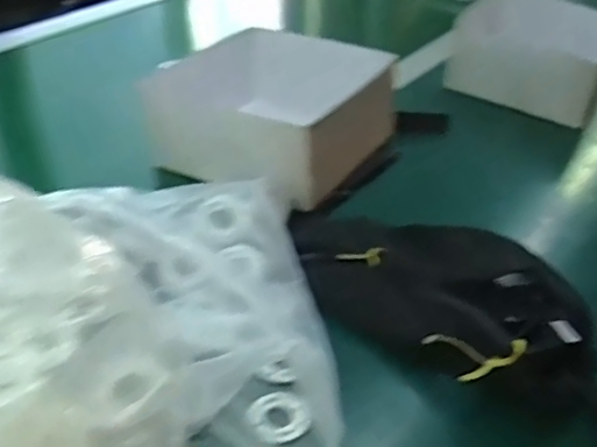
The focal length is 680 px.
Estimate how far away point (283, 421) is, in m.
0.498
